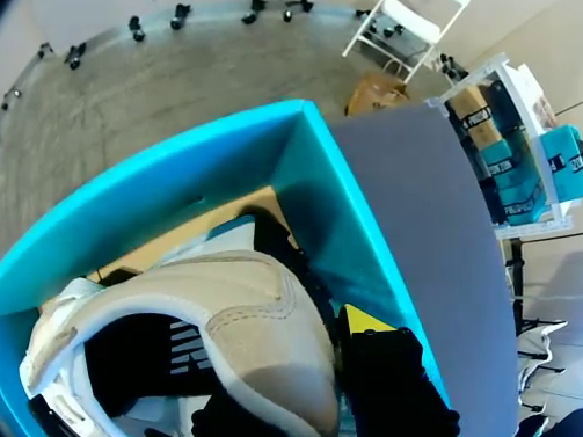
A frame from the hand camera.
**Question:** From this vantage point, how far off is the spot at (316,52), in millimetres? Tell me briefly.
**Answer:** Looks like 1245 millimetres.

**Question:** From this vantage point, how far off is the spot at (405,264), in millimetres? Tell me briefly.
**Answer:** Looks like 270 millimetres.

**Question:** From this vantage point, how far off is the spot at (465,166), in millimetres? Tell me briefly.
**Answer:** Looks like 321 millimetres.

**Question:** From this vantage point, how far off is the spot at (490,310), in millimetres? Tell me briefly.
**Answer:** Looks like 288 millimetres.

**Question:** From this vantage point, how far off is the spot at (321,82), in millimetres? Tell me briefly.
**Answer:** Looks like 1209 millimetres.

